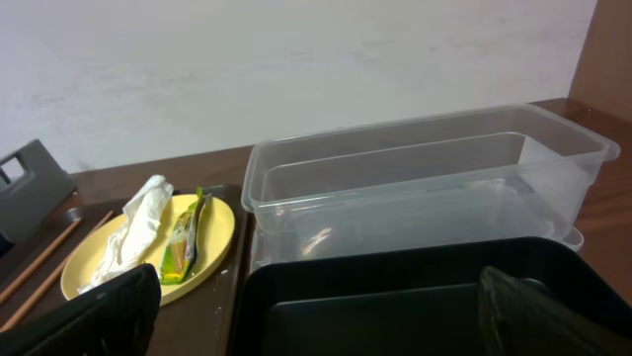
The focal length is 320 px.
<question>Imagine wiping the image blank with a sideways stroke beginning at the right border. Does the dark brown serving tray at pixel [192, 325] vanish ahead of the centre point?</question>
<answer>no</answer>
<question>Would the dark brown serving tray at pixel [192, 325] sit on the left once the photo is rotated through 180 degrees?</question>
<answer>no</answer>
